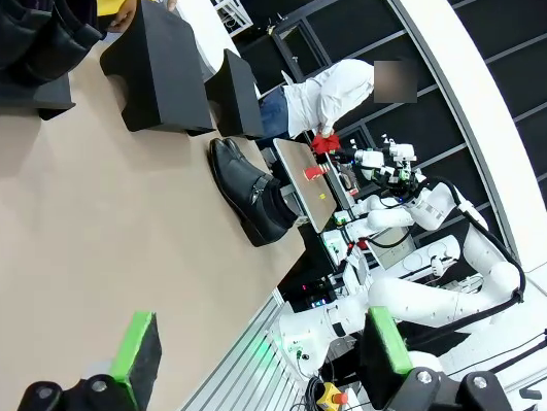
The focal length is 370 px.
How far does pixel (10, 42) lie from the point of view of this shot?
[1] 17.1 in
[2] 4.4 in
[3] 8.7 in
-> 3
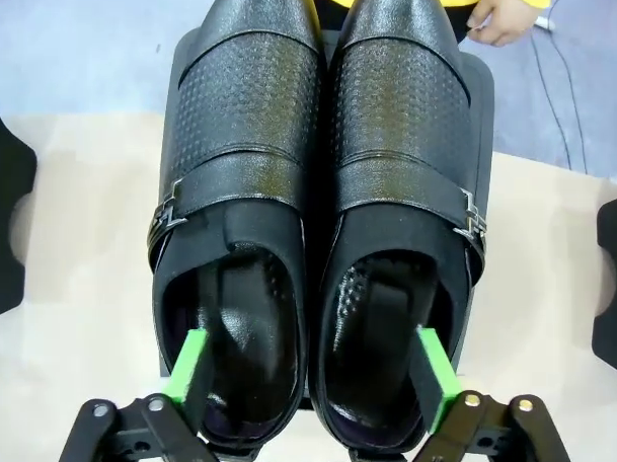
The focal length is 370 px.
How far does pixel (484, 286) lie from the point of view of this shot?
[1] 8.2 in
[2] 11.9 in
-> 2
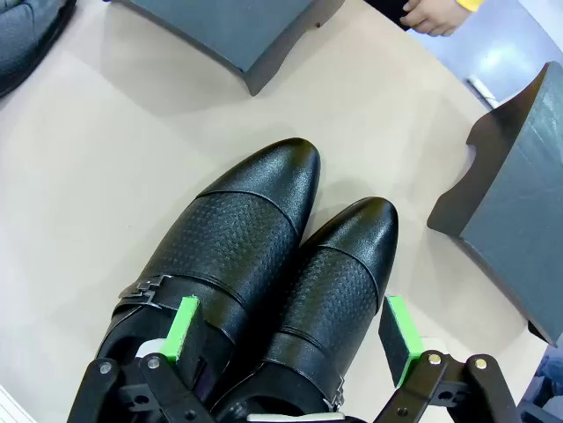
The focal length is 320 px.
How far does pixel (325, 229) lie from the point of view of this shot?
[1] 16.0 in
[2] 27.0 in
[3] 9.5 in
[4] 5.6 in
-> 3
